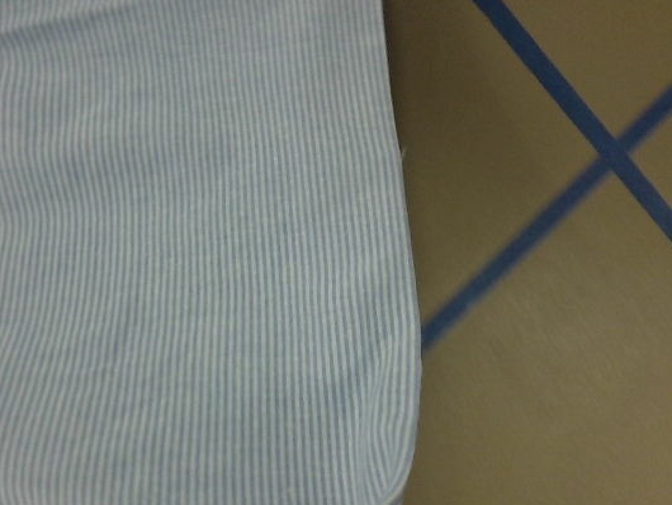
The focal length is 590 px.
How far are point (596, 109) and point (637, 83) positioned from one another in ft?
0.075

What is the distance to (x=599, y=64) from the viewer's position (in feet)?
0.856

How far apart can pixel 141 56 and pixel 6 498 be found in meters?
0.174

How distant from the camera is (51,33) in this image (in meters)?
0.222

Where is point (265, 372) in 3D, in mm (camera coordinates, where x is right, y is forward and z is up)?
(-27, 225, -46)

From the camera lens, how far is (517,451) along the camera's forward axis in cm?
26.5

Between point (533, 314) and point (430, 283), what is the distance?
0.049m

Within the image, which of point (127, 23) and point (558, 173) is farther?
point (558, 173)

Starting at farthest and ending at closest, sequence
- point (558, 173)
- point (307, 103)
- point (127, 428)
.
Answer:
point (558, 173) > point (307, 103) > point (127, 428)

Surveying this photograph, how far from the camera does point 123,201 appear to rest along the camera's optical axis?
23.2 centimetres

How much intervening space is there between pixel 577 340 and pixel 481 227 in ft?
0.225

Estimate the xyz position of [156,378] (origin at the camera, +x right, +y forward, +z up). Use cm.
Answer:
(-6.9, 22.5, -4.9)

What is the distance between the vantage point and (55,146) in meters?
0.223

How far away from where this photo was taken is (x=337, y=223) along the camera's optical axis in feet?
0.790

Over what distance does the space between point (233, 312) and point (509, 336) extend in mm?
121

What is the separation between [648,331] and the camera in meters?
0.272

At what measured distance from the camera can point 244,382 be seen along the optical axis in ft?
0.732

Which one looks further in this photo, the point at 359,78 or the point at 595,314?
the point at 595,314

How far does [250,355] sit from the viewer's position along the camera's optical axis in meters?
0.228

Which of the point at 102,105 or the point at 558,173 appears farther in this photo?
the point at 558,173

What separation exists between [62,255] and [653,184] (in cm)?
25.7

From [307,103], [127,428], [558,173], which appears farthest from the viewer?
[558,173]

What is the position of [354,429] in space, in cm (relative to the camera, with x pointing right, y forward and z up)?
(0.7, 20.9, -6.3)
